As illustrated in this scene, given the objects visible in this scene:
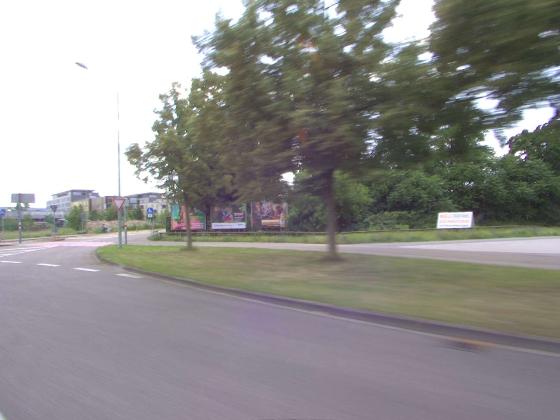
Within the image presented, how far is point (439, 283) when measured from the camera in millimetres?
8728

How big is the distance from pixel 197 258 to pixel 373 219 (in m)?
23.8

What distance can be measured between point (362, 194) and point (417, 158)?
2318cm

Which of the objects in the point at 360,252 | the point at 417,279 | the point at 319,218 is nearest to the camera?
the point at 417,279

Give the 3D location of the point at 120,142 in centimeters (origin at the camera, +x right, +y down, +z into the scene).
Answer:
(-1005, -410, 2209)

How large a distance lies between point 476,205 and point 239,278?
124 feet

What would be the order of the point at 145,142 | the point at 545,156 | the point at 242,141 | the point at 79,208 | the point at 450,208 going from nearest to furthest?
the point at 242,141 → the point at 145,142 → the point at 450,208 → the point at 545,156 → the point at 79,208

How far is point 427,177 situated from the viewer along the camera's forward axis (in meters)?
40.4

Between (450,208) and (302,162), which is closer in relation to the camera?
(302,162)

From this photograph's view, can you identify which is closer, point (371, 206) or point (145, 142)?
point (145, 142)

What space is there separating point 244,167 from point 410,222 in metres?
25.7

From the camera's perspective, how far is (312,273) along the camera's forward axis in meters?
10.3

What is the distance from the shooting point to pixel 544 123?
835cm

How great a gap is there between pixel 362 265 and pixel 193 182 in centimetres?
922

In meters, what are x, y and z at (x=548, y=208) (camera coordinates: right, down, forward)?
(30.34, -0.14, 37.86)

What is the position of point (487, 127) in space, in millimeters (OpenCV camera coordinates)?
(5367, -2062, 8768)

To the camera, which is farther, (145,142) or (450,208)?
(450,208)

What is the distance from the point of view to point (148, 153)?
1902 cm

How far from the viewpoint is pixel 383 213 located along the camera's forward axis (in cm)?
3811

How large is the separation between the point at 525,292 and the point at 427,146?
19.5 feet

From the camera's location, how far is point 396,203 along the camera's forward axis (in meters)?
39.3

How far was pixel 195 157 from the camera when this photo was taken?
17386mm

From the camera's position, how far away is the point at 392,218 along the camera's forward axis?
33.8 metres
